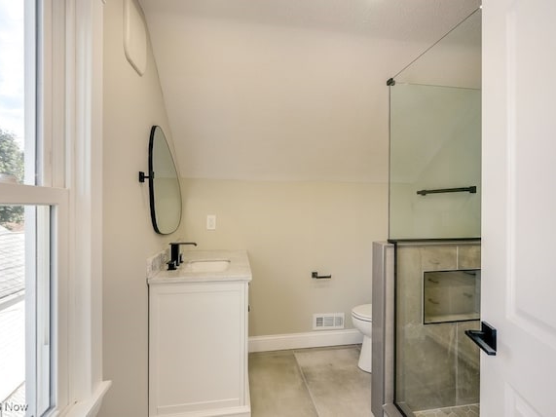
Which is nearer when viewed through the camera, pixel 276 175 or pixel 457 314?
pixel 457 314

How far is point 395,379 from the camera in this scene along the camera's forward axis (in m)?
1.50

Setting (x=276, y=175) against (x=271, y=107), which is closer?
(x=271, y=107)

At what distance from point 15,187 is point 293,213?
6.30 feet

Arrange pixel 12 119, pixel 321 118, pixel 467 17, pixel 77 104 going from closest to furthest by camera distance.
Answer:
pixel 12 119 < pixel 77 104 < pixel 467 17 < pixel 321 118

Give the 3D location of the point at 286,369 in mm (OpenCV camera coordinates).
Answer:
(73, 1288, 2058)

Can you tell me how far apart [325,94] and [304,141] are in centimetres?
41

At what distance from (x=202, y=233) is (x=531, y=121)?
216cm

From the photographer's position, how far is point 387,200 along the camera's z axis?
8.27ft

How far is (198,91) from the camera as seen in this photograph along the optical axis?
1.76 m

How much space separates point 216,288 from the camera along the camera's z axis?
1.50 meters

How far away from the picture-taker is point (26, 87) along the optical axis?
73 centimetres

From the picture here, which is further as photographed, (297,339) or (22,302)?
(297,339)

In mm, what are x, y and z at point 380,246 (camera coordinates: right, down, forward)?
(619, 226, 1536)

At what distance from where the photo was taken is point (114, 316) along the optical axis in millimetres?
1041

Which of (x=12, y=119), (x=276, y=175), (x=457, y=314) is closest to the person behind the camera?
(x=12, y=119)

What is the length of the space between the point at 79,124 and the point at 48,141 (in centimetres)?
11

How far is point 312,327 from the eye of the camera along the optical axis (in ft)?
7.92

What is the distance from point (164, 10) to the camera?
1414mm

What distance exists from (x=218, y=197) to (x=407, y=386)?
1921mm

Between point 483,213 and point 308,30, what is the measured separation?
140 cm

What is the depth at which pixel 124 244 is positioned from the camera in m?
1.15

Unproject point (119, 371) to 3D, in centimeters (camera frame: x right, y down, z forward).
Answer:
(-67, 69, 110)
